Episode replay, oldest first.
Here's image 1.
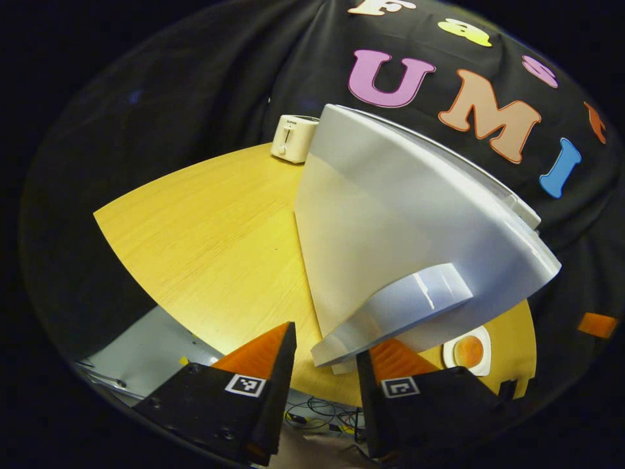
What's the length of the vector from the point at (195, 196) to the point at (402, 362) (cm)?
46.7

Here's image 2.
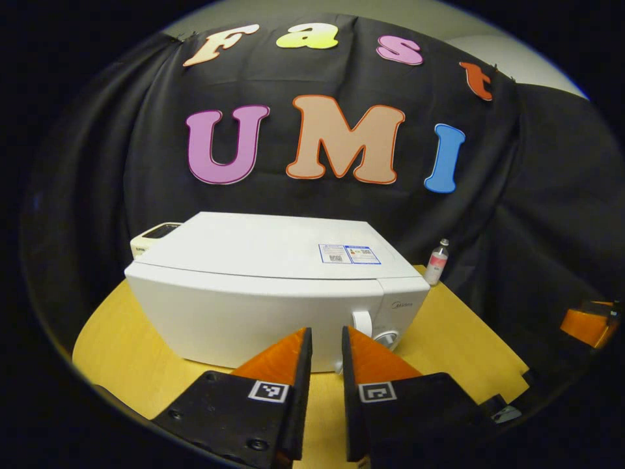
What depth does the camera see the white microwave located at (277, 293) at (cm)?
20.7

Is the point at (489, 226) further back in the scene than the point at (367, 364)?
yes

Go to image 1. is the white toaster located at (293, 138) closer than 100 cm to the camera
yes

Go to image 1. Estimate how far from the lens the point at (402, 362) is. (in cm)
8.0

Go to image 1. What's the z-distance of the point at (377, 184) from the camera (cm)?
13.8

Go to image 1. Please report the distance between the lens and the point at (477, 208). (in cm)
6.5

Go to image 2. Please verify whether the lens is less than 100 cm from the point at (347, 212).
yes

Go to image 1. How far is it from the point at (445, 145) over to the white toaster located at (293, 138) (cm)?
51.6

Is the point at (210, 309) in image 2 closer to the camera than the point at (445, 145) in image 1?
yes

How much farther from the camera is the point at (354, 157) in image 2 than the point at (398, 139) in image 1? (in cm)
47.2

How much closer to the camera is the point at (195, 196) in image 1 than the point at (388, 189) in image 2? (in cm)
23.3

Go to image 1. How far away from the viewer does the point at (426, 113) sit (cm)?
52.4

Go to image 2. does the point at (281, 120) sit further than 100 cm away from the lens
no

